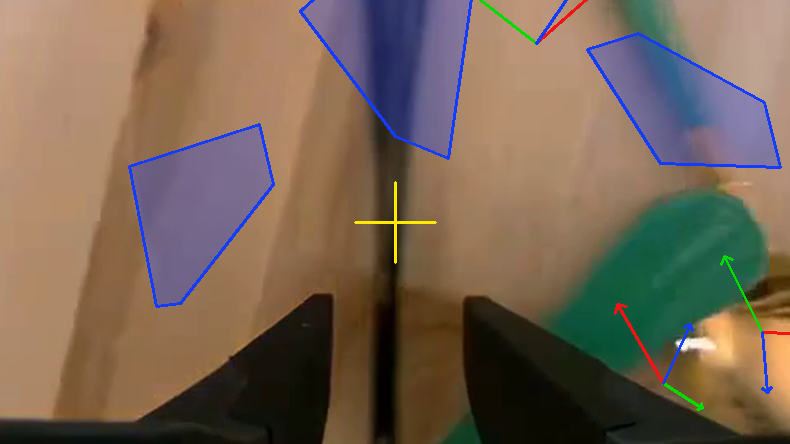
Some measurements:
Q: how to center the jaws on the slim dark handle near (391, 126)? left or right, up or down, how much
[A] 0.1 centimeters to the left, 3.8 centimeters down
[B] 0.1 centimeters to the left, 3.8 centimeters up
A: [B]
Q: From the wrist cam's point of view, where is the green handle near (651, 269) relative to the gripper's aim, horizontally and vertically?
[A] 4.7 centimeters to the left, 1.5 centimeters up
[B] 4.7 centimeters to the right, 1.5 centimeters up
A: [B]
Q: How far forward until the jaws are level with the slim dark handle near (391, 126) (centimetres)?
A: 1.6 centimeters.
